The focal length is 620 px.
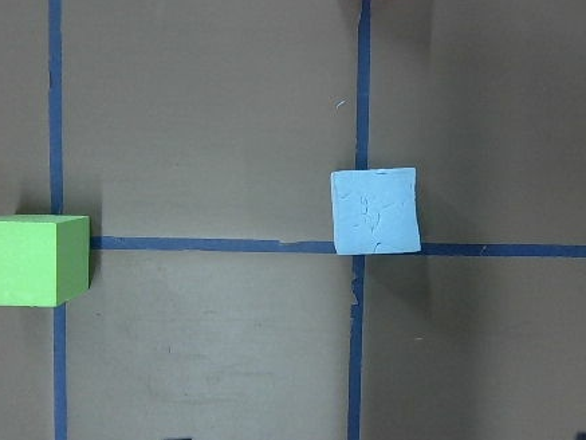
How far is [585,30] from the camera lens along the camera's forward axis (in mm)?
477

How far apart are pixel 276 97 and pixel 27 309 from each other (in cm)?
26.4

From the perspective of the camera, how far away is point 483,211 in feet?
1.612

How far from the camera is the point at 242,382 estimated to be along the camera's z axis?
511mm

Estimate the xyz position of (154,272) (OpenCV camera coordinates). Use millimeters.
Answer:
(-111, 43, 509)

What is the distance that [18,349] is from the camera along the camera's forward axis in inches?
20.42

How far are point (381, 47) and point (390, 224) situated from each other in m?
0.146

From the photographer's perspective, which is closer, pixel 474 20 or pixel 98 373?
pixel 474 20

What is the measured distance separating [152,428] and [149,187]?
0.198 metres

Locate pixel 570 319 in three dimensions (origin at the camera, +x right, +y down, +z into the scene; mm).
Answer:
(226, 81, 493)

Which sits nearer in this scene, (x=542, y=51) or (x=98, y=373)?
(x=542, y=51)

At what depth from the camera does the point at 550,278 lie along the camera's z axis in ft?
1.614

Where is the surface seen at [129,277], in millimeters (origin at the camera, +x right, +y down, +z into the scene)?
(-131, 46, 510)

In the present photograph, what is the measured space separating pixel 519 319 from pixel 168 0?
1.238ft

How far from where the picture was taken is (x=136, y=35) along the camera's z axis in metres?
0.496

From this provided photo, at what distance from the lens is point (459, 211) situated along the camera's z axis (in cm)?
49.2

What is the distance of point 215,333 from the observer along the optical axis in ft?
1.671

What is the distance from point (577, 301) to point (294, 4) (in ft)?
1.076

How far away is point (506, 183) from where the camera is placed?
1.603ft

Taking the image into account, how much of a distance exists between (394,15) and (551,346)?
0.968ft

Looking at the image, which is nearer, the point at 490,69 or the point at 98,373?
the point at 490,69
